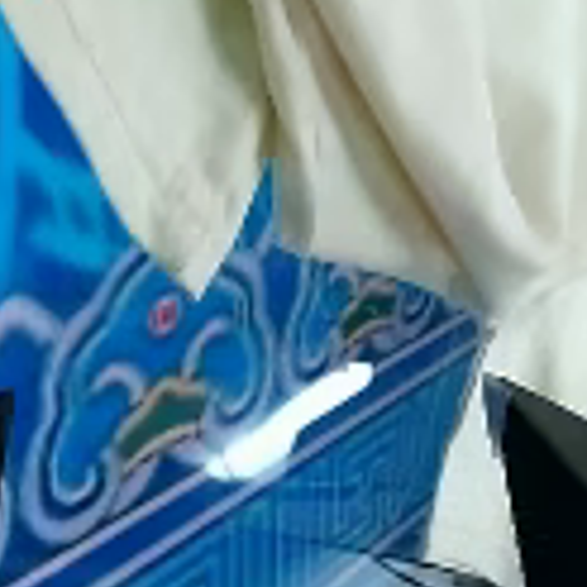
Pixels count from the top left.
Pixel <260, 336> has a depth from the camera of 329 mm.
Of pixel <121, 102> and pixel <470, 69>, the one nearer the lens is pixel <121, 102>.
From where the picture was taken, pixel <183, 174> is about 268 mm away.
